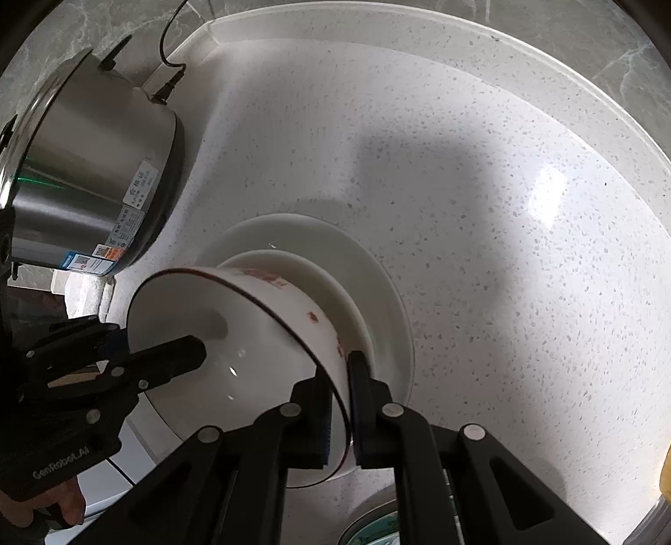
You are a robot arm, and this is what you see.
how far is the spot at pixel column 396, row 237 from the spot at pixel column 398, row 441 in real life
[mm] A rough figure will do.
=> 141
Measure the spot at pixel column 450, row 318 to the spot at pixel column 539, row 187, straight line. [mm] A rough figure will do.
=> 128
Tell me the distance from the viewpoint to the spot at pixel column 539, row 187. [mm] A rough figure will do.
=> 155
